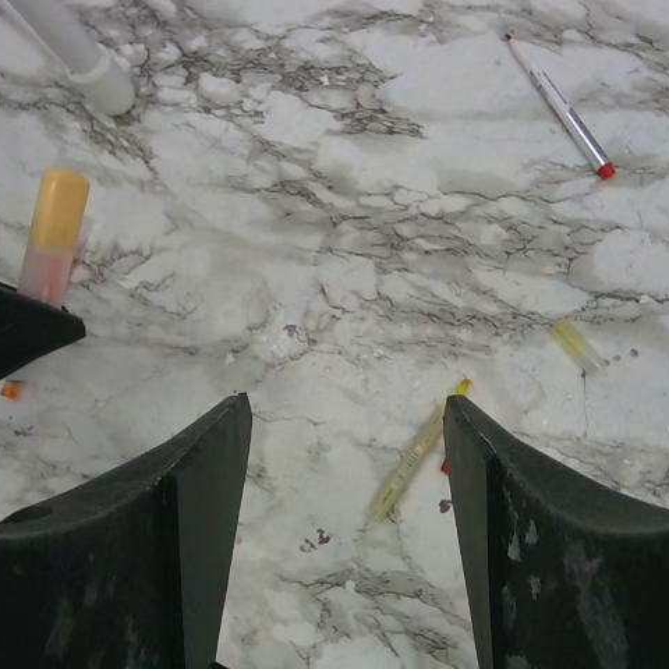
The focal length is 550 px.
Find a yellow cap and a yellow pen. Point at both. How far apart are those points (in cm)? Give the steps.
Yellow cap: pixel (63, 194), depth ≈ 28.8 cm
Yellow pen: pixel (423, 445), depth ≈ 34.0 cm
Offset across the image ≈ 24.3 cm
Depth offset = 34.0 - 28.8 = 5.2 cm
Total distance = √(offset across the image² + depth offset²) = √(24.3² + 5.2²) = 24.9 cm
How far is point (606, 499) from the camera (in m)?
0.077
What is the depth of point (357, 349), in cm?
36.6
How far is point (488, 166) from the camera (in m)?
0.386
